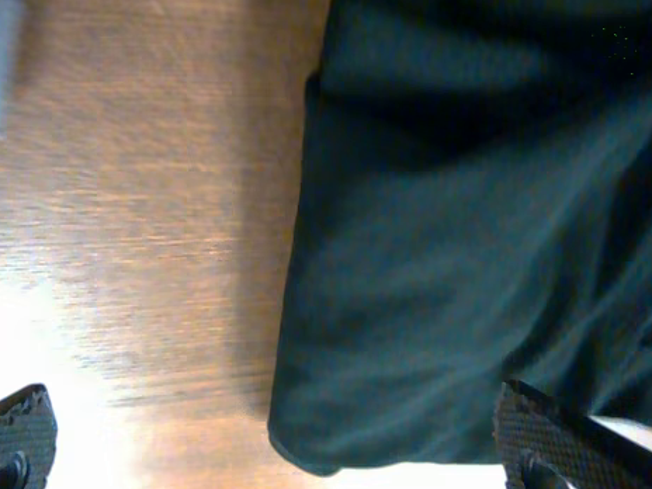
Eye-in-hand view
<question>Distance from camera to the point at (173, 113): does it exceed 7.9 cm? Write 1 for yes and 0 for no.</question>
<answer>1</answer>
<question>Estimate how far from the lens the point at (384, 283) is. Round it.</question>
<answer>18 cm</answer>
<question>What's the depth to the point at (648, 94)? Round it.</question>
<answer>17 cm</answer>
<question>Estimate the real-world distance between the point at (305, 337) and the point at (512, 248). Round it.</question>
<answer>9 cm</answer>
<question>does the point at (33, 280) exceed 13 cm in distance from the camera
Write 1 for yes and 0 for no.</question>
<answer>1</answer>
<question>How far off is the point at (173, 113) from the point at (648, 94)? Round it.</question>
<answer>16 cm</answer>
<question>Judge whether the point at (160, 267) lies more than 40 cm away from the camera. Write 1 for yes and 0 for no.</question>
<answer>0</answer>
